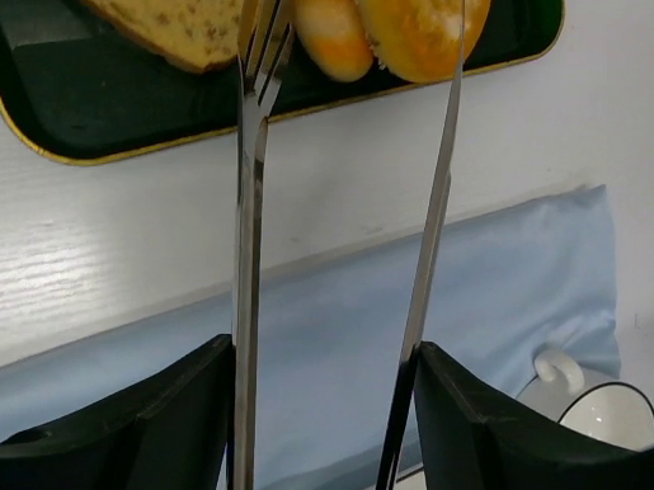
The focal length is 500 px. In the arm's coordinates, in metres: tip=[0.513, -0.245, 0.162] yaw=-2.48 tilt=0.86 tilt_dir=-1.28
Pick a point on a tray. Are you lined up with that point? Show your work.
Tray: at (64, 104)
Where the gripper would land, going straight down: (238, 301)
Gap right in the picture ≈ -0.080 m
Gap up in the picture ≈ 0.095 m
Picture right, in the arm's axes = (cos(yaw), sin(yaw)) = (cos(-2.48), sin(-2.48)) = (-0.789, -0.614)
Picture up, in the arm's axes = (-sin(yaw), cos(yaw)) = (0.614, -0.789)
Move = gap right × picture right + gap up × picture up = -0.080 × (-0.789, -0.614) + 0.095 × (0.614, -0.789) = (0.121, -0.026) m
Target = tip + move = (0.513, -0.245) + (0.121, -0.026) = (0.634, -0.271) m
Length of the move = √(0.121² + (-0.026)²) = 0.124 m
Lined up (within 0.02 m)? 0.124 ≥ 0.02, so no
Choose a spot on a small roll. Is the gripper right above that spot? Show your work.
Small roll: at (333, 34)
Where the gripper would land, going straight down: (238, 301)
Gap right in the picture ≈ 0.043 m
Gap up in the picture ≈ 0.134 m
Picture right, in the arm's axes = (cos(yaw), sin(yaw)) = (cos(-2.48), sin(-2.48)) = (-0.789, -0.614)
Picture up, in the arm's axes = (-sin(yaw), cos(yaw)) = (0.614, -0.789)
Move = gap right × picture right + gap up × picture up = 0.043 × (-0.789, -0.614) + 0.134 × (0.614, -0.789) = (0.048, -0.132) m
Target = tip + move = (0.513, -0.245) + (0.048, -0.132) = (0.561, -0.377) m
Length of the move = √(0.048² + (-0.132)²) = 0.140 m
Lined up (within 0.02 m)? 0.140 ≥ 0.02, so no
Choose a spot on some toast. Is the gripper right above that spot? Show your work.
Toast: at (172, 15)
Where the gripper would land, going straight down: (238, 301)
Gap right in the picture ≈ -0.033 m
Gap up in the picture ≈ 0.132 m
Picture right, in the arm's axes = (cos(yaw), sin(yaw)) = (cos(-2.48), sin(-2.48)) = (-0.789, -0.614)
Picture up, in the arm's axes = (-sin(yaw), cos(yaw)) = (0.614, -0.789)
Move = gap right × picture right + gap up × picture up = -0.033 × (-0.789, -0.614) + 0.132 × (0.614, -0.789) = (0.107, -0.084) m
Target = tip + move = (0.513, -0.245) + (0.107, -0.084) = (0.620, -0.329) m
Length of the move = √(0.107² + (-0.084)²) = 0.136 m
Lined up (within 0.02 m)? 0.136 ≥ 0.02, so no
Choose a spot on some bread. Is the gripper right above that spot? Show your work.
Bread: at (419, 28)
Where the gripper would land, going straight down: (238, 301)
Gap right in the picture ≈ 0.074 m
Gap up in the picture ≈ 0.131 m
Picture right, in the arm's axes = (cos(yaw), sin(yaw)) = (cos(-2.48), sin(-2.48)) = (-0.789, -0.614)
Picture up, in the arm's axes = (-sin(yaw), cos(yaw)) = (0.614, -0.789)
Move = gap right × picture right + gap up × picture up = 0.074 × (-0.789, -0.614) + 0.131 × (0.614, -0.789) = (0.022, -0.149) m
Target = tip + move = (0.513, -0.245) + (0.022, -0.149) = (0.535, -0.394) m
Length of the move = √(0.022² + (-0.149)²) = 0.151 m
Lined up (within 0.02 m)? 0.151 ≥ 0.02, so no
